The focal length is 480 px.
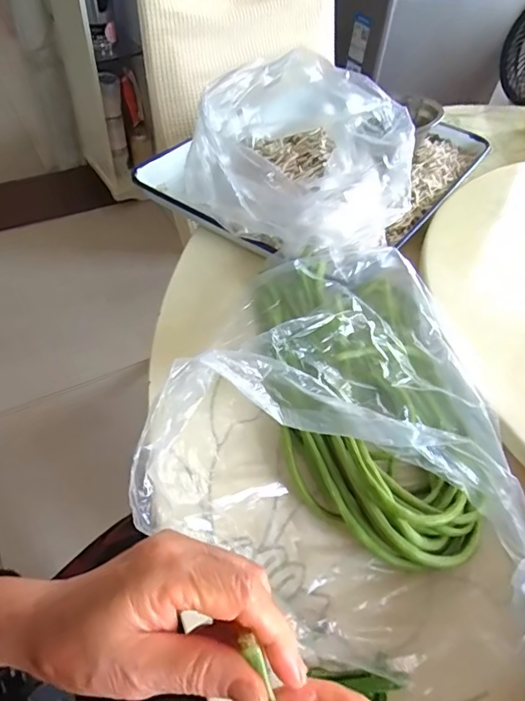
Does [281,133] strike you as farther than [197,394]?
Yes

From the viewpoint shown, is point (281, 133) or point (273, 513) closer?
point (273, 513)

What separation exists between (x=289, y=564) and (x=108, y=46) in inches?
65.51

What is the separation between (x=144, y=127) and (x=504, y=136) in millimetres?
1267

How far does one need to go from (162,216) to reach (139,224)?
3.58 inches

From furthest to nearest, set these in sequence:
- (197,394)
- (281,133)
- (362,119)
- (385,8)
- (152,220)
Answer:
(152,220) → (385,8) → (281,133) → (362,119) → (197,394)

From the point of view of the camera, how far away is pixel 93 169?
5.777 feet

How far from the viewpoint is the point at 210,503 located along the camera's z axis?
36.6cm

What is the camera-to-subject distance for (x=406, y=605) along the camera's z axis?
1.108ft

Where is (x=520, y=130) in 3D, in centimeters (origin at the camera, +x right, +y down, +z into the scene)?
(44.7, -38.0, 82.9)

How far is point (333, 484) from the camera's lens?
1.176ft

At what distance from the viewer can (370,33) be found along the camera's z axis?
118.2 centimetres

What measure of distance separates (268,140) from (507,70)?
0.788 metres

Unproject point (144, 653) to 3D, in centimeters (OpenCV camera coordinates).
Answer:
(-5.1, 13.0, 20.6)

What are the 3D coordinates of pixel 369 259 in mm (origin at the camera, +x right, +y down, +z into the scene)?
(109, -93, 487)

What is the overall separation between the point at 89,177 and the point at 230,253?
4.763ft

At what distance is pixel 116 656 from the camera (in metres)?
0.205

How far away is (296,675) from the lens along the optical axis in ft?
0.684

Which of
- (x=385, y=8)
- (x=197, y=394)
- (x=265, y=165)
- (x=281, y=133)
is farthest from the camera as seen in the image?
(x=385, y=8)

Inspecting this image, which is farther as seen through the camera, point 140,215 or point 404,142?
point 140,215

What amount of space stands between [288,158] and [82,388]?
85.6 centimetres

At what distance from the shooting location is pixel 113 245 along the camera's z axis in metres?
1.675

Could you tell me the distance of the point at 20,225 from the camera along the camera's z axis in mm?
1700
